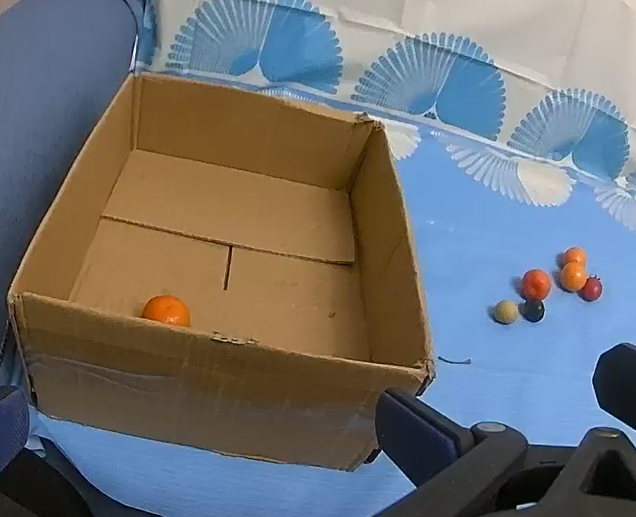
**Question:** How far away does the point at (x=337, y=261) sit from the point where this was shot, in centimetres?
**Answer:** about 54.2 cm

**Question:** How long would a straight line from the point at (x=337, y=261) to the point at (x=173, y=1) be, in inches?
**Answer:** about 18.7 in

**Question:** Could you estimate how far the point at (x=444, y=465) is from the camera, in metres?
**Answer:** about 0.104 m

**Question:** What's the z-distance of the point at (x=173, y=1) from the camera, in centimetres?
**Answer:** about 70.9 cm

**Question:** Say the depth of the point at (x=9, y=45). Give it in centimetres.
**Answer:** about 47.1 cm

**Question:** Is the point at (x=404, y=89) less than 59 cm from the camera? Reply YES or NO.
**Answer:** NO

